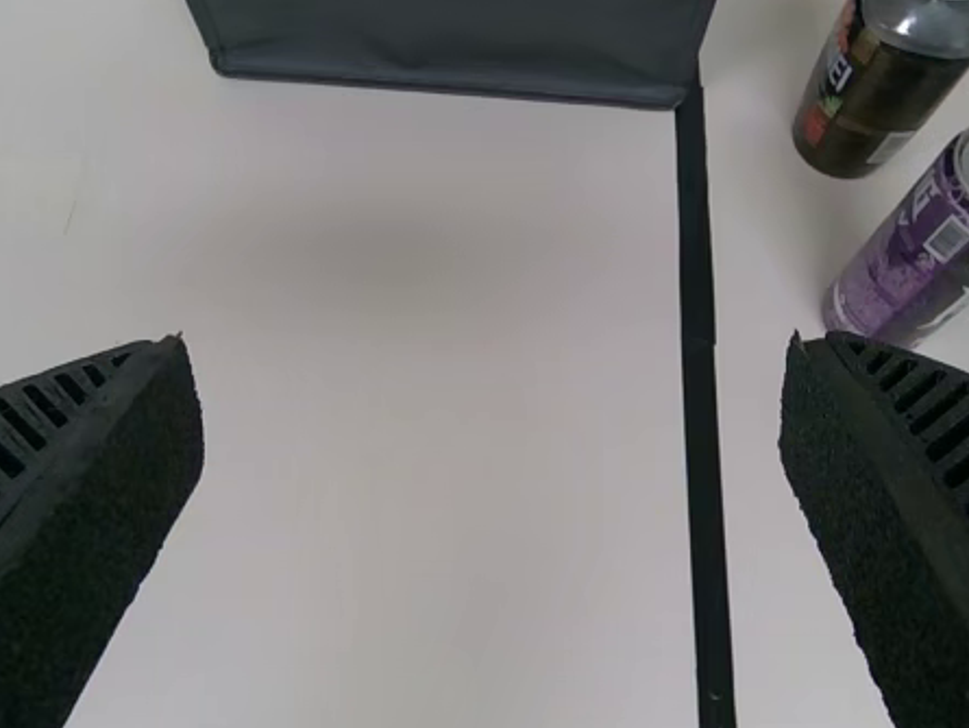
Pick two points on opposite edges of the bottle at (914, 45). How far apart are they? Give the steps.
Physical size ≈ 7.0 cm
Edge pixels: (843, 8), (964, 72)
Apparent size = √((964 − 843)² + (72 − 8)²) = 137 px
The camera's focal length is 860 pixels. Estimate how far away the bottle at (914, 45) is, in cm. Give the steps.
Distance = focal length × physical size / apparent size = 860 × 7.0 / 137 = 43.9 cm
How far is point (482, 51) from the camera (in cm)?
51.4
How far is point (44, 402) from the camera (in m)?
0.094
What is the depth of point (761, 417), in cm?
46.1
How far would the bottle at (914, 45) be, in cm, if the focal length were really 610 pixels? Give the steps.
Distance = focal length × physical size / apparent size = 610 × 7.0 / 137 = 31.2 cm
